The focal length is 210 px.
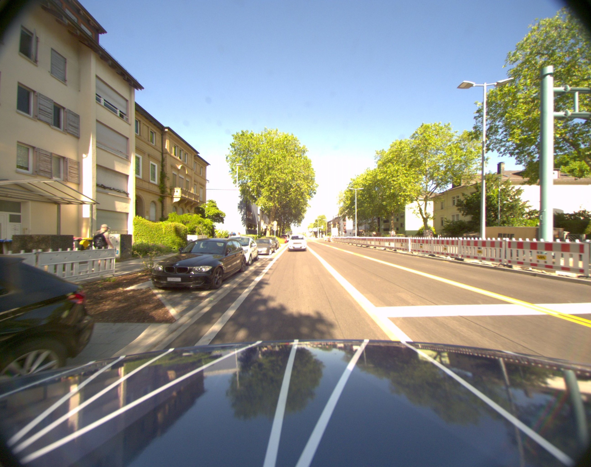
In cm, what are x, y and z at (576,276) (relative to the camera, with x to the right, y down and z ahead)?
(797, 116, 591)

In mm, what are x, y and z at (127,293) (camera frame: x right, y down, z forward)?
(-4590, 1568, 5627)

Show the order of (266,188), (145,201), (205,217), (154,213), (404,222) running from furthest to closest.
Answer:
1. (404,222)
2. (266,188)
3. (205,217)
4. (154,213)
5. (145,201)

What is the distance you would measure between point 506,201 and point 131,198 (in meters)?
42.2

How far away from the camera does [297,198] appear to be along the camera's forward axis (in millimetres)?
40156

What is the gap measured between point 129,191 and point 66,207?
4067 mm

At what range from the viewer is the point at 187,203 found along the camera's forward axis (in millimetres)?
24222

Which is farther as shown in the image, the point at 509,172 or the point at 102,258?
the point at 509,172

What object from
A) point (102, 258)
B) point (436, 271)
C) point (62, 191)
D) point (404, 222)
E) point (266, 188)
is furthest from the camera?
point (404, 222)

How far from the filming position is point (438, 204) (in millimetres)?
45175

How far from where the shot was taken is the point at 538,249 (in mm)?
6796

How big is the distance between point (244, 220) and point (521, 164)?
45.1 metres

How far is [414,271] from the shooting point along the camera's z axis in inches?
351

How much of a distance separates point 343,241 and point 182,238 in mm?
25829

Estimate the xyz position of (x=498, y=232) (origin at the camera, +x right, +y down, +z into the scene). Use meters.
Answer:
(17.12, -0.25, 17.57)

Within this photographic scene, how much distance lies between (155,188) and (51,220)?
30.2 ft

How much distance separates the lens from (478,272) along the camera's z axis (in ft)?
27.8

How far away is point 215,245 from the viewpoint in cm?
706

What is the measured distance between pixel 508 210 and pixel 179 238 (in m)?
36.7

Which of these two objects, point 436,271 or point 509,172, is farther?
point 509,172

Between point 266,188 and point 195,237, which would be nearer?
point 195,237

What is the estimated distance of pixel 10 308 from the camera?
186 centimetres

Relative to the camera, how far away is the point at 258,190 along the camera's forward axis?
4321cm
